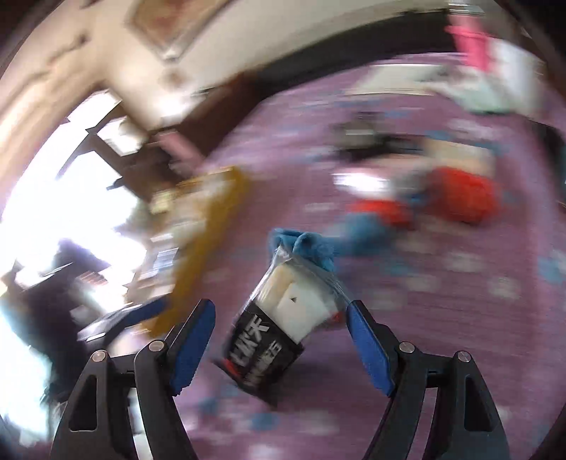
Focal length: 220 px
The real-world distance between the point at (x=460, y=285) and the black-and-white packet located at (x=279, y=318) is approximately 5in.
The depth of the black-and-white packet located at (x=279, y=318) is 5in.
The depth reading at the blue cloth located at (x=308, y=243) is 5in.
